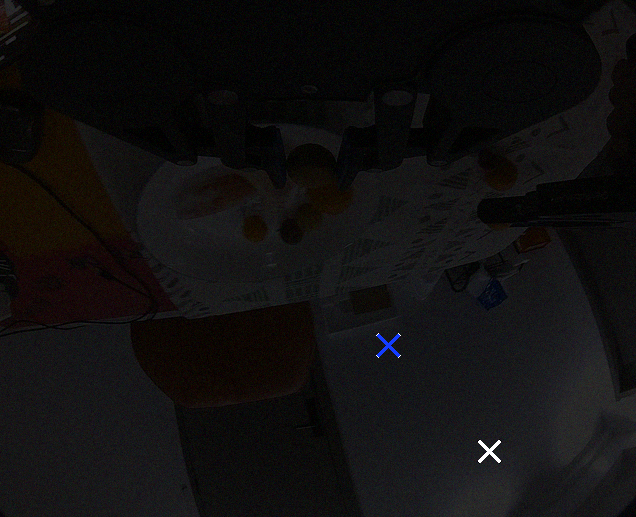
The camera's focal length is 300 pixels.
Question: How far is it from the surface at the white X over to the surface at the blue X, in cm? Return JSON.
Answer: {"estimate_cm": 106.4}

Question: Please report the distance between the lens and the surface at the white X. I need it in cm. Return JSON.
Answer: {"estimate_cm": 133.2}

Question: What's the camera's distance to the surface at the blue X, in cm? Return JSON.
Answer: {"estimate_cm": 167.2}

